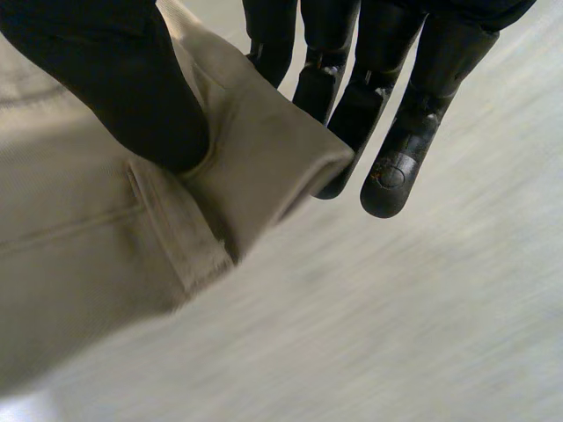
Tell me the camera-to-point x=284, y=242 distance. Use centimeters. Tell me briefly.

Close to 50.5 centimetres.

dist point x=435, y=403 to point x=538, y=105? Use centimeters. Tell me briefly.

Roughly 48.2 centimetres in a straight line.

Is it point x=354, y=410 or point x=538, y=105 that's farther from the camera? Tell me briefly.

Point x=538, y=105 is deeper.

